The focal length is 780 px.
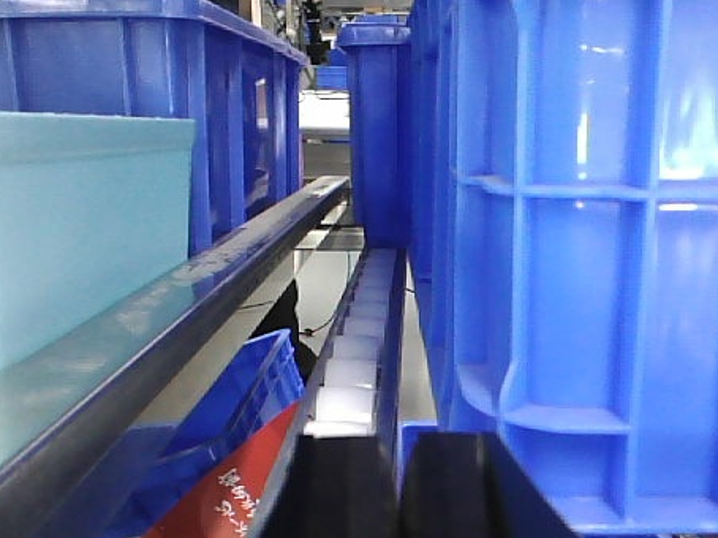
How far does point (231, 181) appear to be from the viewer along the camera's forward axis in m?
0.590

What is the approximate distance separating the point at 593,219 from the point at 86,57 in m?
0.380

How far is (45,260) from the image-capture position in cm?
30.9

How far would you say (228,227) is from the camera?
0.580 metres

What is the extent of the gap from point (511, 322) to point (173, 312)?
0.664ft

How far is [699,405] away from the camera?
20.3cm

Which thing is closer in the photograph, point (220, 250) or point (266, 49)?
point (220, 250)

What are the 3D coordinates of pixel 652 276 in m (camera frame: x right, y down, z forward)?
(0.073, 0.002, 0.192)

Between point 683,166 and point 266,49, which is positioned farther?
point 266,49

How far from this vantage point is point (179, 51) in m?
0.483

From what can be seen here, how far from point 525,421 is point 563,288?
0.117 ft

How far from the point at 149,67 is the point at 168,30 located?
0.028 m

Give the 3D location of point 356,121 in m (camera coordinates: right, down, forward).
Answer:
(-0.002, -0.117, 0.618)

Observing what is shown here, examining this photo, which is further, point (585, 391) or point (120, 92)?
point (120, 92)

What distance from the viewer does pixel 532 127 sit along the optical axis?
7.50 inches

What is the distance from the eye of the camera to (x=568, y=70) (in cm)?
18.5

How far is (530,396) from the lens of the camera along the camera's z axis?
0.678ft

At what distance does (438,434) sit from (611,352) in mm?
111

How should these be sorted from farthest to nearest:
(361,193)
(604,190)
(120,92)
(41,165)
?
(361,193), (120,92), (41,165), (604,190)

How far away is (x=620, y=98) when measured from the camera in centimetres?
18.6

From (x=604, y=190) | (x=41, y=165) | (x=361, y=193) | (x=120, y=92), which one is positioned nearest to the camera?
(x=604, y=190)

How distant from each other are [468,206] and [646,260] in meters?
0.053

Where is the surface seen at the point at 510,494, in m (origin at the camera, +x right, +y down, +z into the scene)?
(0.018, 0.027, 0.091)
